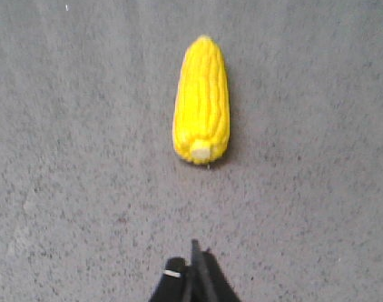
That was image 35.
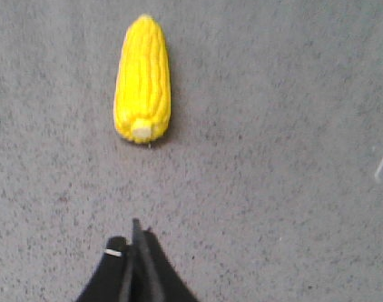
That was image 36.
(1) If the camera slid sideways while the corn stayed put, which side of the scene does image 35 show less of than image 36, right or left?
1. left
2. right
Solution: 2
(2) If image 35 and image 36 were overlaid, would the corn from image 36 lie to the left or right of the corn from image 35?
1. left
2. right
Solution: 1
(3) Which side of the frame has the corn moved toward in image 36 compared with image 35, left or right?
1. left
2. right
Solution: 1
